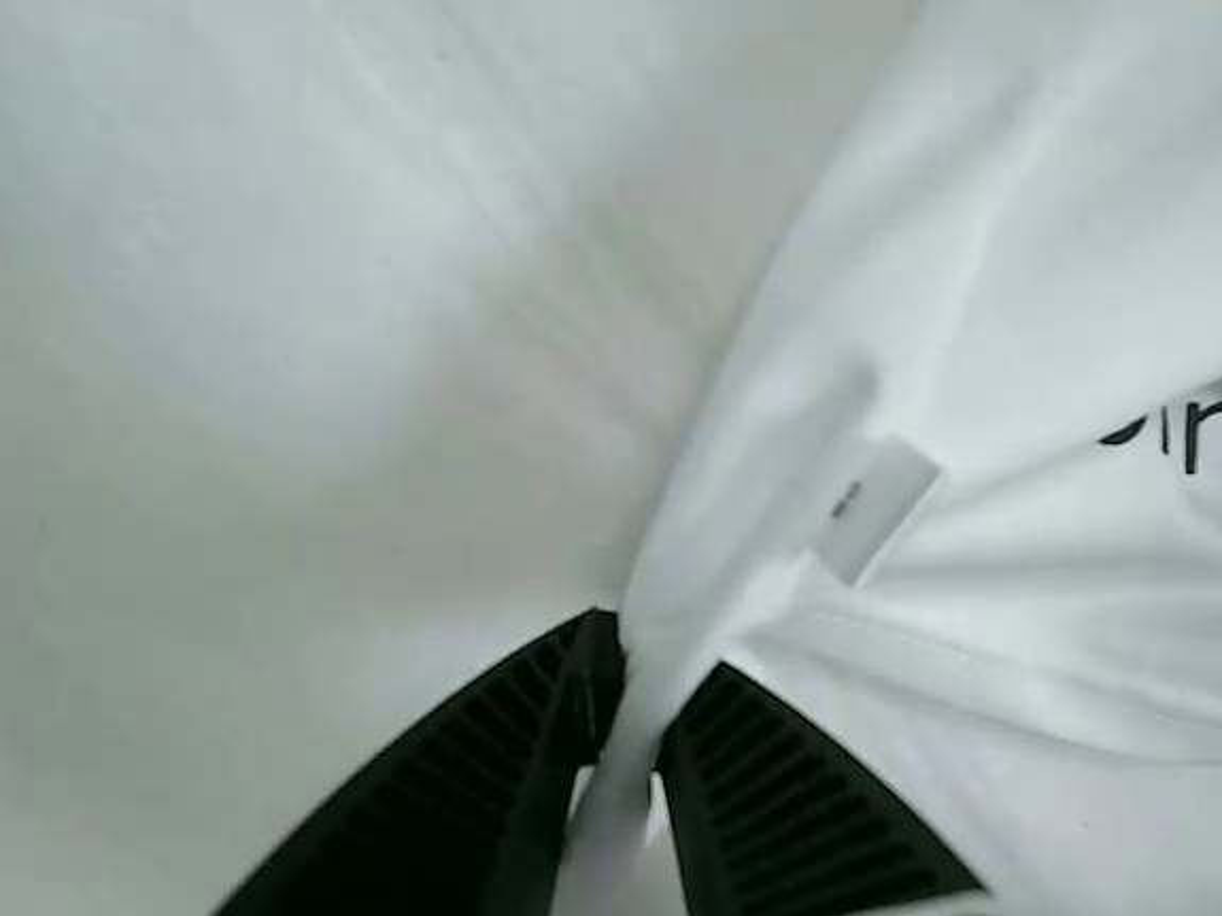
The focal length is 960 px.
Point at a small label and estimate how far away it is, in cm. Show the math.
Pixel: (876, 509)
Edges: (828, 568), (916, 451)
Apparent span = √((916 - 828)² + (568 - 451)²) = 146 px
Physical span ≈ 2.3 cm
Depth = focal length × physical span / apparent span = 960 × 2.3 / 146 = 15.1 cm
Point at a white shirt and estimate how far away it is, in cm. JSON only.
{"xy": [1061, 251], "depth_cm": 15.3}
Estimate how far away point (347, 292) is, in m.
0.163
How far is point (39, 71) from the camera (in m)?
0.148
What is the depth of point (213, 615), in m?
0.189
